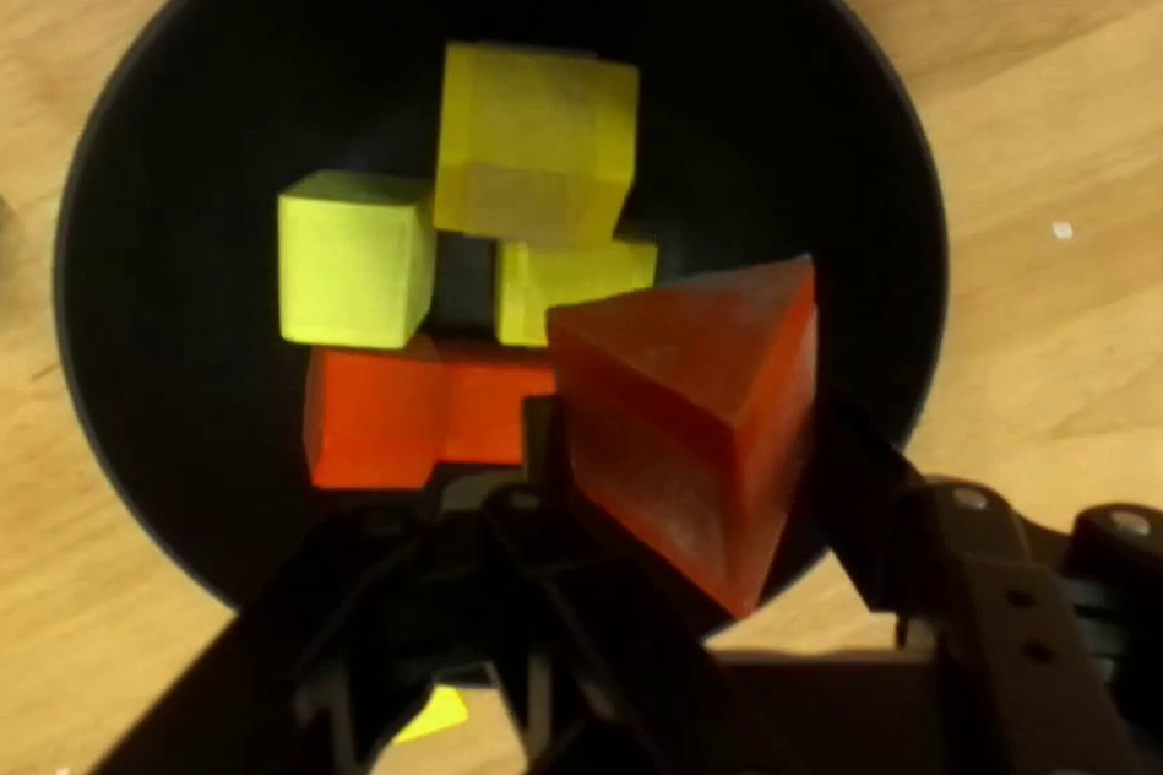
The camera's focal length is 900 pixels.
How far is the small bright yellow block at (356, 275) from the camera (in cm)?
20.9
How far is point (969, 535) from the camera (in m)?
0.115
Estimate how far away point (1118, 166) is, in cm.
23.6
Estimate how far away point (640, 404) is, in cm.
14.4
